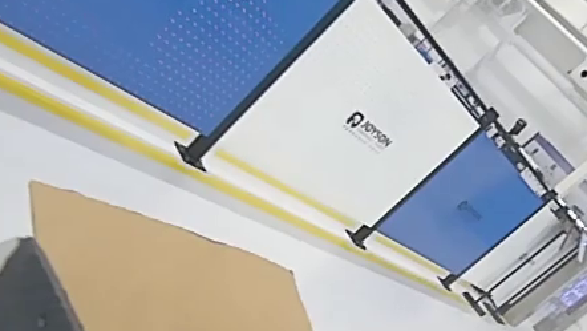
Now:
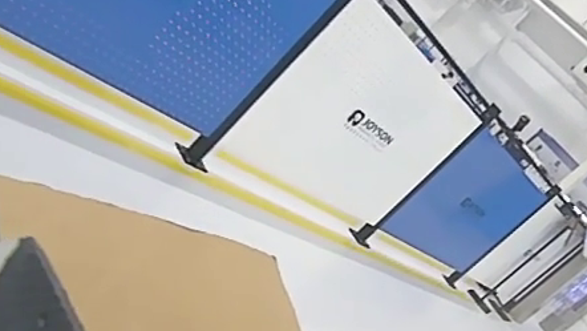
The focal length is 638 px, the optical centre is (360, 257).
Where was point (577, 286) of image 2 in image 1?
[571, 290]
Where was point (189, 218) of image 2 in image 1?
[187, 219]
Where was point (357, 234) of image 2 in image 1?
[354, 235]
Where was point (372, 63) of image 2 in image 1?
[371, 64]
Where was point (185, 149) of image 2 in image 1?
[183, 148]
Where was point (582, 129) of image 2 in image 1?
[578, 134]
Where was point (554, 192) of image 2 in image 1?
[550, 196]
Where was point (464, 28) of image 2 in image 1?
[462, 30]
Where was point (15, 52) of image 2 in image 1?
[15, 48]
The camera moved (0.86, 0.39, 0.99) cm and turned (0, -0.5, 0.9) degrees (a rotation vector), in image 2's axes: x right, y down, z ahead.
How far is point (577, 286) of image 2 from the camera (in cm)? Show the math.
In image 1: (571, 290)
Lens distortion: small
With the camera's turn undone = (571, 290) rotated by (0, 0.5, -0.9) degrees = (578, 287)
Disparity in x = 578 - 577 = 1 px, too small to triangulate
Estimated depth ~ 642.3 cm
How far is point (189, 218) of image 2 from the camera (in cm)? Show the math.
In image 1: (187, 219)
Lens distortion: small
With the camera's turn undone = (187, 219) rotated by (0, 0.5, -0.9) degrees = (192, 222)
Disparity in y = 222 - 218 = 4 px, too small to triangulate
Estimated depth ~ 247.2 cm
